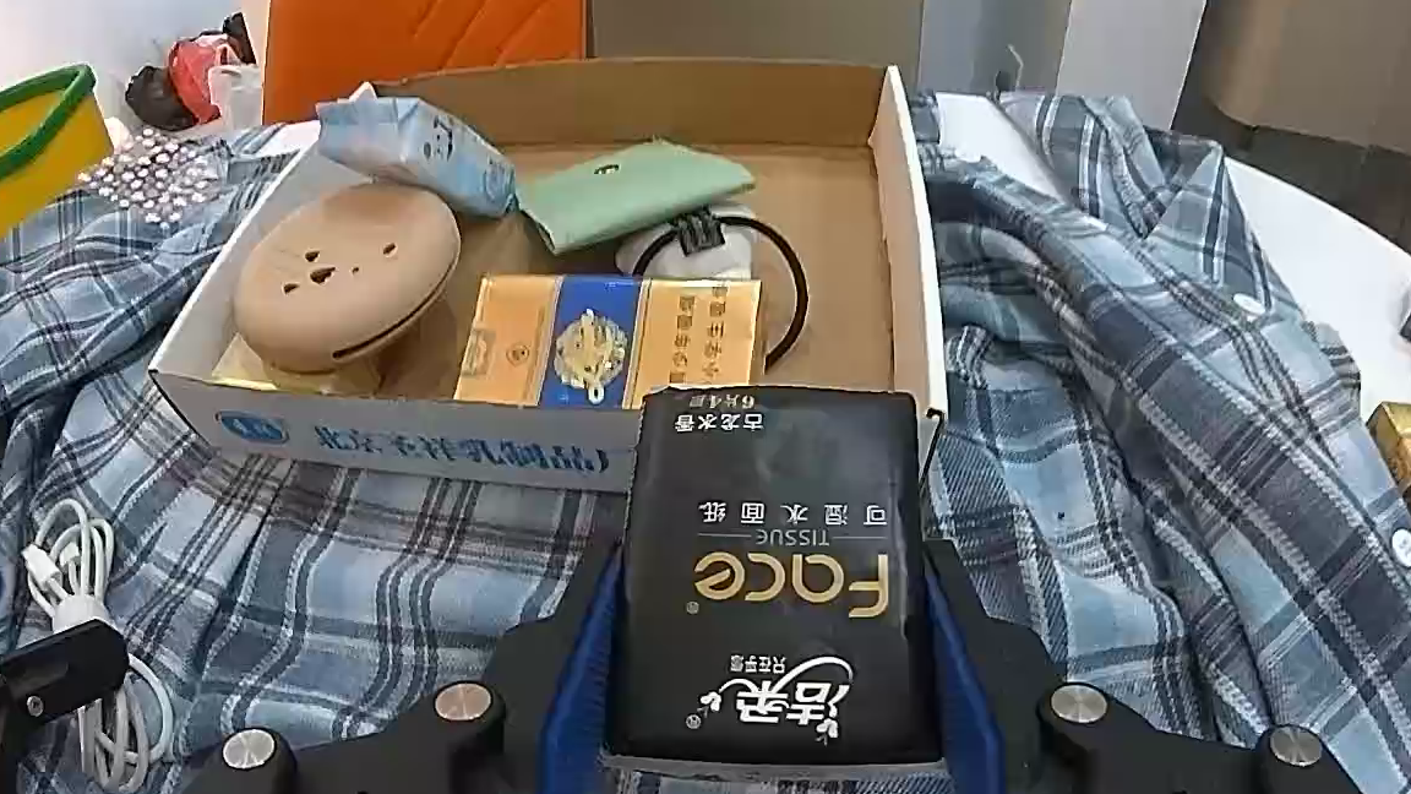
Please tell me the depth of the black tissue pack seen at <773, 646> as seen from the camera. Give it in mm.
99 mm
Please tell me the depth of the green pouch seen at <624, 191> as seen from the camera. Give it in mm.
246 mm
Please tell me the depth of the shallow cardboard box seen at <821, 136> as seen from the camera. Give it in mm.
310 mm
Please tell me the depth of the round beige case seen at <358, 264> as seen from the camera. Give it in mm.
210 mm
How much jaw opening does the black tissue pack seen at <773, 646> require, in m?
0.04 m
